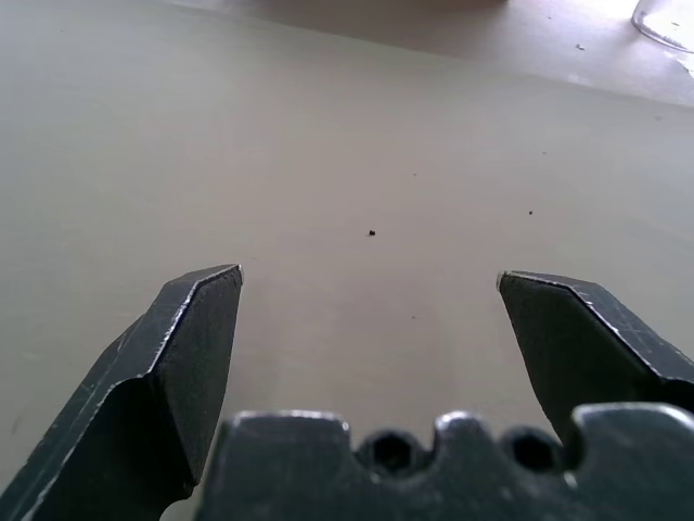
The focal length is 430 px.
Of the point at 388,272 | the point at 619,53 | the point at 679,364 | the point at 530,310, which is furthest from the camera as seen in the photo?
the point at 619,53

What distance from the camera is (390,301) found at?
123mm

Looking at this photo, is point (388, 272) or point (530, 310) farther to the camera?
point (388, 272)

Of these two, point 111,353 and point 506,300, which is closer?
point 111,353

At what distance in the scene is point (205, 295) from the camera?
0.078m

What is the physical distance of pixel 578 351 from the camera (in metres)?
0.073

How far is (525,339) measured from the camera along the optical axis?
0.297 feet

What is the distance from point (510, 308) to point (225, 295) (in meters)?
0.063

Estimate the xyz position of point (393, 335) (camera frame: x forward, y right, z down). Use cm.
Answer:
(11.5, 1.4, 2.0)

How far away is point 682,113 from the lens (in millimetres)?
246

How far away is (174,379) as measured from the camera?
6.3cm

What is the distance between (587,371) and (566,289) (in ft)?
0.048

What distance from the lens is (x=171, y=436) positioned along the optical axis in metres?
0.062

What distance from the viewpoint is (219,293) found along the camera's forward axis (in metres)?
0.085

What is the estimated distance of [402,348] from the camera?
4.42 inches

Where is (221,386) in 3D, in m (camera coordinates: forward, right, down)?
(0.083, -0.023, 0.025)

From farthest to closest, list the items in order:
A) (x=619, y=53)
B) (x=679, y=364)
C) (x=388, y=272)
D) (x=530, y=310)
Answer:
(x=619, y=53), (x=388, y=272), (x=530, y=310), (x=679, y=364)

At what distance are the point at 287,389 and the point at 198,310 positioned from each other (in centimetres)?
3.6

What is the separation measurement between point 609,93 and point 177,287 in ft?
0.887

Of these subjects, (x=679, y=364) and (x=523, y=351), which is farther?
(x=523, y=351)

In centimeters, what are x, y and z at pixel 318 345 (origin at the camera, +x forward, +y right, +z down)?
(11.0, -0.6, 2.2)

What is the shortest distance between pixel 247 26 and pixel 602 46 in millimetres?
241
